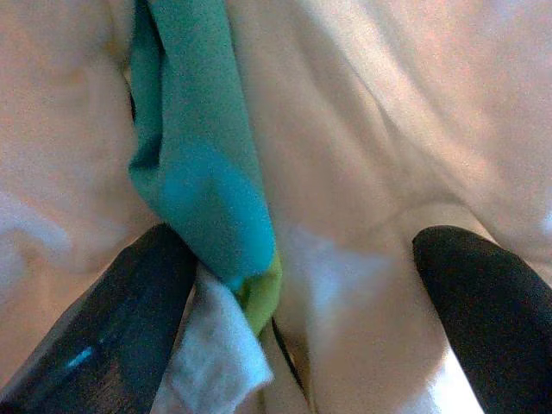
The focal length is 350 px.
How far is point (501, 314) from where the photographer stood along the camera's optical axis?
2.70 inches

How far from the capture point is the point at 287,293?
0.099m

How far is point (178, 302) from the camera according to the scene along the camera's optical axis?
0.258 feet

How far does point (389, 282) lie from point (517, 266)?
0.031 metres

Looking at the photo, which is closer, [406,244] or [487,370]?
[487,370]

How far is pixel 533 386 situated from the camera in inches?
2.39

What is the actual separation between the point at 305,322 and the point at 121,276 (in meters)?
0.053

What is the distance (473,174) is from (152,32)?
9.0 centimetres

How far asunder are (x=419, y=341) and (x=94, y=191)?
9.2 centimetres

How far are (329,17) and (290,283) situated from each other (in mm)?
71

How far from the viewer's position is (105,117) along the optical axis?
89 mm

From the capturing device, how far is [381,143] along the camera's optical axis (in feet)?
0.314

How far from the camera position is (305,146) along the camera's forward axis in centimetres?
9.6

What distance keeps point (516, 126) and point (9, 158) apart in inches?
4.91

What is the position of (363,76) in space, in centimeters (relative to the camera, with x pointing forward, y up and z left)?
(9.1, 3.4, -2.2)

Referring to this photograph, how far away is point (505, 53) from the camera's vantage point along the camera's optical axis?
0.275 ft

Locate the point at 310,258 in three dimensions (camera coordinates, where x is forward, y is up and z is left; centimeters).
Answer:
(10.0, -1.5, -0.9)

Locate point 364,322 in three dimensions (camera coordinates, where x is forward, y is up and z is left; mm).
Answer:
(98, -32, -24)

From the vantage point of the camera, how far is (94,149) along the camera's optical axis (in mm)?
88

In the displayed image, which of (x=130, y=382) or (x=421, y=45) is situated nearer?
(x=130, y=382)

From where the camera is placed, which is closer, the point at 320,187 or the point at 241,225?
the point at 241,225
